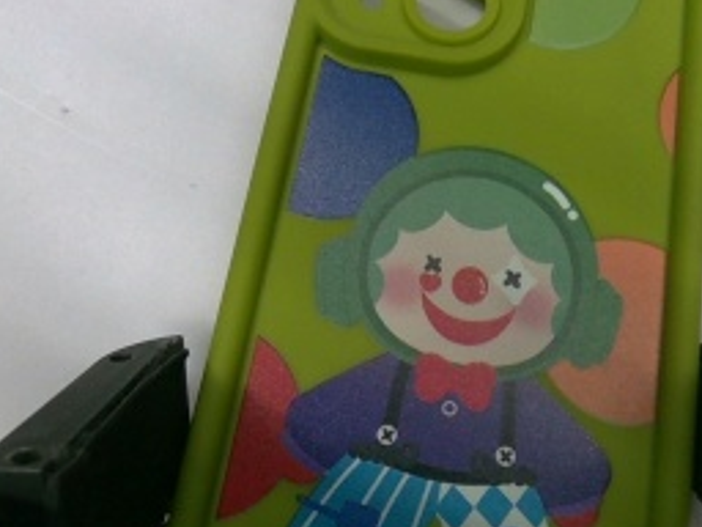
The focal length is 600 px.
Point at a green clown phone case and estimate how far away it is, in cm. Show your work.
Position in the image: (434, 492)
Endpoints: (221, 312), (697, 338)
Size in the image = sqrt((697 - 221)^2 + (338 - 312)^2) = 477 px
Actual size: about 7.5 cm
Distance = focal length * actual size / size in the image = 600 * 7.5 / 477 = 9.4 cm
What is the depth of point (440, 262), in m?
0.096
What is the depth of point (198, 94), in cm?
11.5
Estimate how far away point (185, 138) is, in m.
0.113
